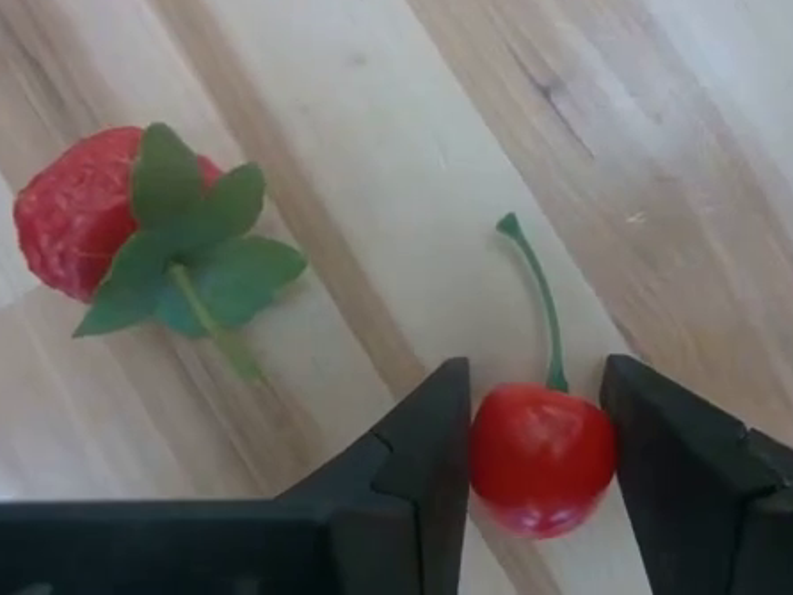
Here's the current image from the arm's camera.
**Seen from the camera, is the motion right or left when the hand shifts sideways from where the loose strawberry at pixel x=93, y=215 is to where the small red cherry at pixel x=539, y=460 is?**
right

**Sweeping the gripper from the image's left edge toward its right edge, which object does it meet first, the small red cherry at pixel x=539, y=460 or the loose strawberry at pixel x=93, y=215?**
the loose strawberry

